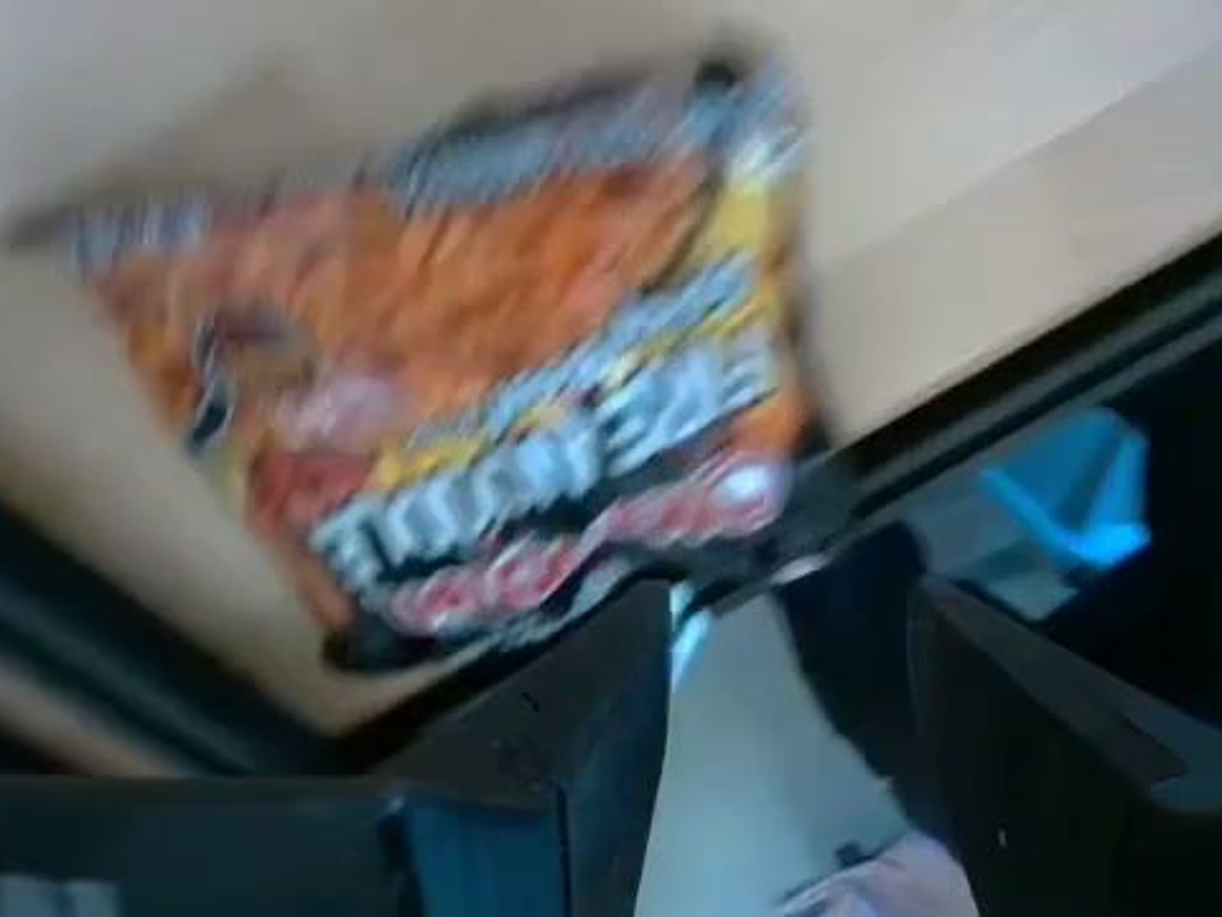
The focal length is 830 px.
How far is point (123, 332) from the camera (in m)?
0.14
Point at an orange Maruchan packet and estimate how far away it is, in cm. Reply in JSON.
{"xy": [456, 334], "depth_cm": 14.7}
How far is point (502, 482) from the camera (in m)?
0.17
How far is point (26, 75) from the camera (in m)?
0.14
